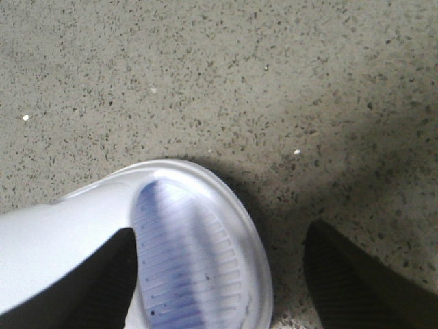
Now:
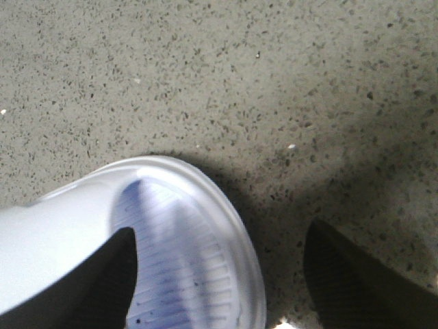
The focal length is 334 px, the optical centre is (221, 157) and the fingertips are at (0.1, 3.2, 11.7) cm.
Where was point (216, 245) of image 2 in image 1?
[227, 241]
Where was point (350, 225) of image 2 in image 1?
[351, 224]
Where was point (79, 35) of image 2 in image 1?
[99, 47]
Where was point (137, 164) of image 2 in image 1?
[154, 167]
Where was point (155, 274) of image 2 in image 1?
[170, 268]
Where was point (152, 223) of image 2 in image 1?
[167, 221]
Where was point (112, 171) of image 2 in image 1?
[131, 172]
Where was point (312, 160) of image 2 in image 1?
[316, 164]
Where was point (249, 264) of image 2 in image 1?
[258, 259]
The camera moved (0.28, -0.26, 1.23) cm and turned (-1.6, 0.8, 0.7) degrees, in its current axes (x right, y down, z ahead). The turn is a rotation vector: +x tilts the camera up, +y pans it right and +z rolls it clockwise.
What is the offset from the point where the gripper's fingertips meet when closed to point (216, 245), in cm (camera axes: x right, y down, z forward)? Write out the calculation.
In image 1: (227, 241)
Lens distortion: small
Corrected for the turn = (227, 241) rotated by (1.6, -0.8, -0.7) degrees = (223, 231)
Disparity in y = 231 − 245 = -14 px
Pixels from centre = 231 − 157 = 74 px
Depth = (focal length × move down − pixels from centre × move ahead) / disparity = (334 × (-0.26) − 74 × 1.23) / (-14) = (-86.84 − 91.02) / (-14) = -177.86 / (-14) = 12.7 cm
Right of the camera = (x − centre x) × depth / focal length = (216 − 221) × 12.7 / 334 = -0.2 cm
Down from the camera = (y − centre y) × depth / focal length = (245 − 157) × 12.7 / 334 = 3.3 cm
From the fingertips = (right, down, depth) − fingertips = (-0.2, 3.3, 12.7) − (0.1, 3.2, 11.7) = (-0.3, 0.1, 1.0) cm
Would closing now pinch that exact spot? maybe
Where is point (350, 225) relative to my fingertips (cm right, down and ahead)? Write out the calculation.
In image 1: (351, 224)
Lens distortion: small, but the point shifts too little to triangulate reliably
Depth ≈ 13.1 cm
Right of the camera = (x − centre x) × depth / focal length = (350 − 221) × 13.1 / 334 = 5.1 cm
Down from the camera = (y − centre y) × depth / focal length = (225 − 157) × 13.1 / 334 = 2.7 cm
From the fingertips = (right, down, depth) − fingertips = (5.1, 2.7, 13.1) − (0.1, 3.2, 11.7) = (5.0, -0.5, 1.4) cm
Would closing now pinch that exact spot? maybe
